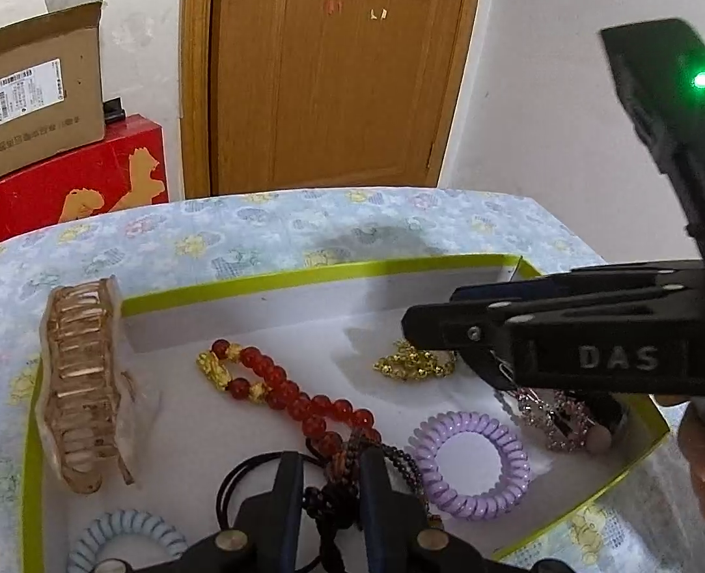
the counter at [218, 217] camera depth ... 30.2 centimeters.
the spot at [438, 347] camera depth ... 15.8 centimeters.
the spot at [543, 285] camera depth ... 16.7 centimeters.
